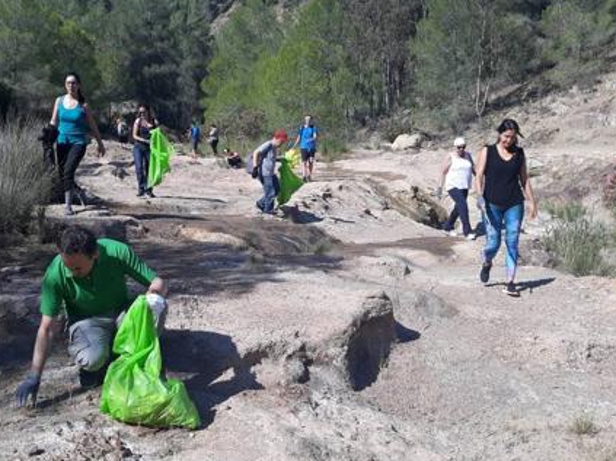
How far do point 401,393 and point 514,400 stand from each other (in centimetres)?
73

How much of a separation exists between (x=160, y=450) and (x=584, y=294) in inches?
186

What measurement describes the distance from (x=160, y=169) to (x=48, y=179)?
123 inches

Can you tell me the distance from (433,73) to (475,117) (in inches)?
118

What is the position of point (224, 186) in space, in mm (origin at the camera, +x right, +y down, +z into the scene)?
(-1630, -858, 17150)

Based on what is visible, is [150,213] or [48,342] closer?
[48,342]

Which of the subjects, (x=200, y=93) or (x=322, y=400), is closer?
(x=322, y=400)

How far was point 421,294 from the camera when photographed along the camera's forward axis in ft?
23.6

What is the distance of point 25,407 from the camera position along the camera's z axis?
449 centimetres

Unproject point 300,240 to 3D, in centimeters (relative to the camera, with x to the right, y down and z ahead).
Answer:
(-9, 13, 1075)

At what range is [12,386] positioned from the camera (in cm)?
487

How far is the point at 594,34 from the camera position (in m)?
41.2

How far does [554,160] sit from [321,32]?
1001 inches

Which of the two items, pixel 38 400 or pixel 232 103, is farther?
pixel 232 103

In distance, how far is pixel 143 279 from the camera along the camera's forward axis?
4825 mm

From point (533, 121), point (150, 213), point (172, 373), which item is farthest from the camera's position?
point (533, 121)

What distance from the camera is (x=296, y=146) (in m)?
19.0

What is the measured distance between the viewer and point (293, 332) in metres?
5.59

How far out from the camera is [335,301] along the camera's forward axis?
240 inches

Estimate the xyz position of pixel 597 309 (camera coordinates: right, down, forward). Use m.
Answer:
(2.37, 0.65, 7.34)

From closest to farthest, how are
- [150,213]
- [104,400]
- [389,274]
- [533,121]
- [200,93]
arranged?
[104,400] → [389,274] → [150,213] → [533,121] → [200,93]

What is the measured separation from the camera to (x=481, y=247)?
10.4 m

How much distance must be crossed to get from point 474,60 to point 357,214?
2834cm
